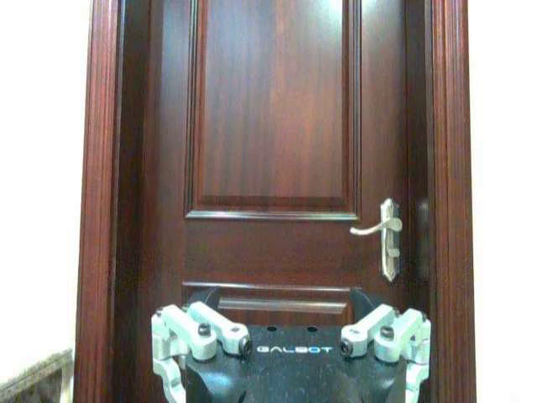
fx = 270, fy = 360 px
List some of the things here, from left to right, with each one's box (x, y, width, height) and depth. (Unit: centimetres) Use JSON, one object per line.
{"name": "brown wooden door", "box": [136, 0, 273, 401], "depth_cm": 70.7}
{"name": "silver door handle", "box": [350, 198, 53, 84], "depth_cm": 63.0}

